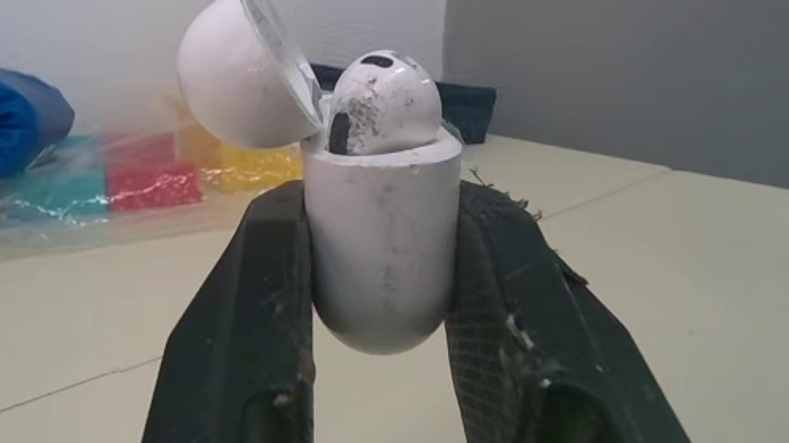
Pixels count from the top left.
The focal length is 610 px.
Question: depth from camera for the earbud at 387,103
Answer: 7.5 centimeters

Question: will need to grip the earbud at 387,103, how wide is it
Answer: 1.4 centimeters

